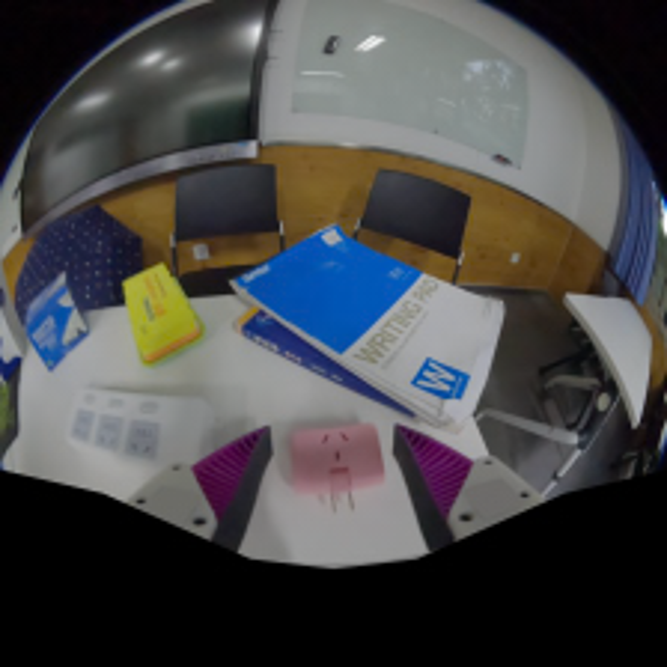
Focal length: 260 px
The camera is separated from the blue book located at (343, 290) by 0.323 m.
Comparing the yellow box located at (159, 308) with point (209, 474), the nearer to the camera is point (209, 474).
Straight-line distance, the blue book located at (343, 290) to the yellow box located at (159, 308): 0.231 m.
Point (153, 430) appears at a camera distance of 0.165 m.
